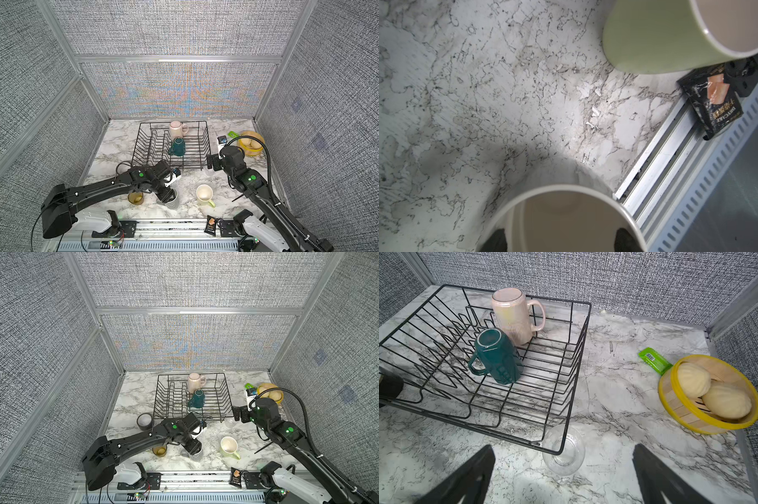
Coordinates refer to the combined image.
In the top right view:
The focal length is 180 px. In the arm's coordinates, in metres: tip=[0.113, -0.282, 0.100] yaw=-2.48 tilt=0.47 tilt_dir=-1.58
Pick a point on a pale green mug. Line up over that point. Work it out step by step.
Pale green mug: pixel (658, 31)
Where the gripper would land: (529, 179)
Gap right in the image ≈ 0.064 m
Gap up in the image ≈ 0.105 m
Image right, in the arm's axes = (cos(yaw), sin(yaw)) = (cos(-2.48), sin(-2.48)) = (-0.789, -0.614)
Image up, in the arm's axes = (-sin(yaw), cos(yaw)) = (0.614, -0.789)
Move = gap right · image right + gap up · image up = 0.064 · (-0.789, -0.614) + 0.105 · (0.614, -0.789) = (0.014, -0.122) m
Goal = tip + move = (0.113, -0.282) + (0.014, -0.122) = (0.127, -0.404) m
Distance to move = √(0.014² + (-0.122)²) = 0.123 m
Lined up before the move (within 0.02 m)? 0.123 ≥ 0.02, so no
